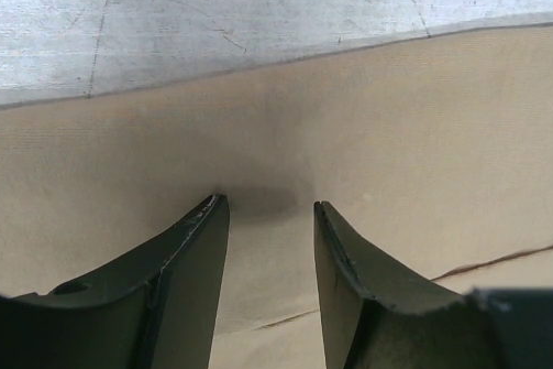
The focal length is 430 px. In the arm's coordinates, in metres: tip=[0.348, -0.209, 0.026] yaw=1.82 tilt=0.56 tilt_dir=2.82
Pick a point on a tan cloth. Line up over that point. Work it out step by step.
Tan cloth: pixel (465, 148)
Going straight down, the gripper lands at: (261, 194)
Offset right in the image ≈ 0.087 m
Offset up in the image ≈ 0.008 m
Image right, in the arm's axes = (cos(yaw), sin(yaw)) = (cos(1.82), sin(1.82)) = (-0.247, 0.969)
Image up, in the arm's axes = (-sin(yaw), cos(yaw)) = (-0.969, -0.247)
Move = offset right · image right + offset up · image up = 0.087 · (-0.247, 0.969) + 0.008 · (-0.969, -0.247) = (-0.029, 0.082) m
Target = tip + move = (0.348, -0.209) + (-0.029, 0.082) = (0.319, -0.127) m
Length of the move = √((-0.029)² + 0.082²) = 0.087 m
Lined up already (within 0.02 m)? 0.087 ≥ 0.02, so no
